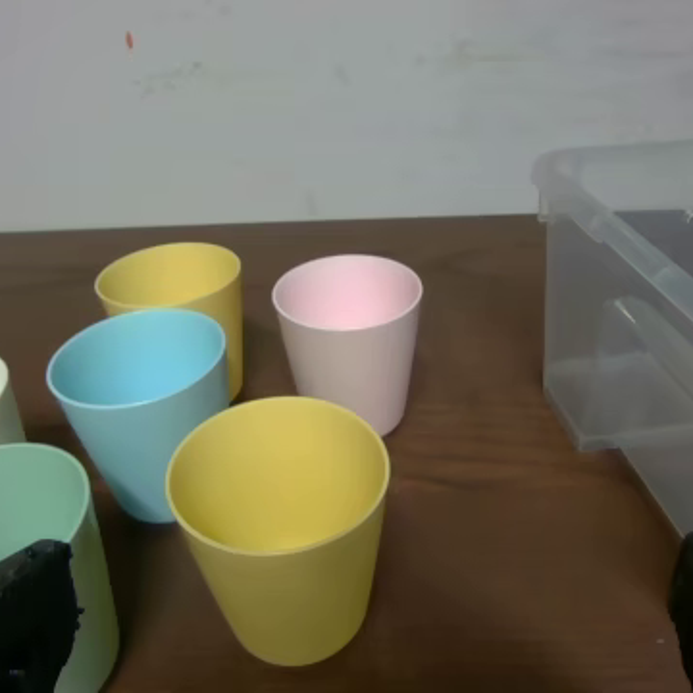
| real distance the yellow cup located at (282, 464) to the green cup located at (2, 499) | 10 centimeters |
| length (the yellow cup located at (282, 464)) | 10 centimeters |
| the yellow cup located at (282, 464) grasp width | 7 centimeters |
